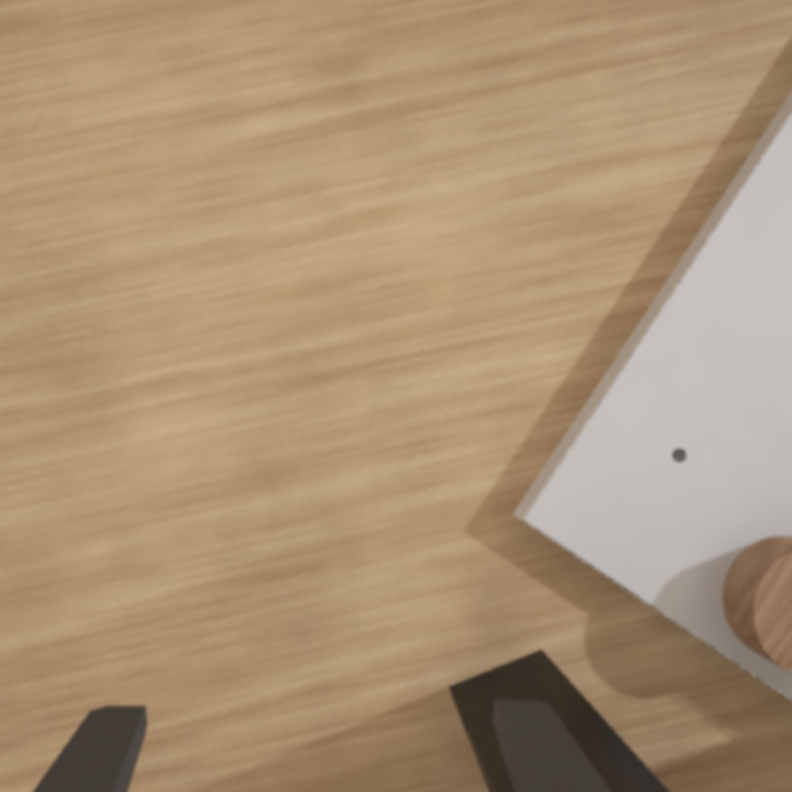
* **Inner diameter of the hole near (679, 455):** 0.004 m
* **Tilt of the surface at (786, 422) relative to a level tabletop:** 0 deg
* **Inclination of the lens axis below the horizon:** 84 deg
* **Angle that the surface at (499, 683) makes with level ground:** 90 deg
